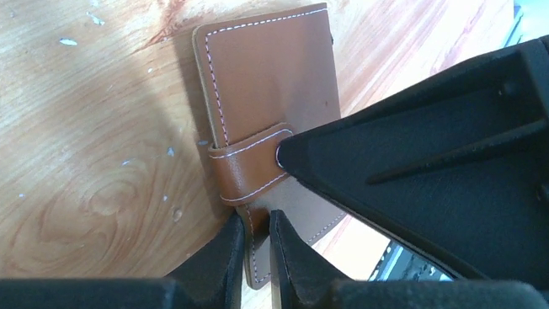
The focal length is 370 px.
gripper approach distance the brown leather card holder at (x=263, y=53)	4 cm
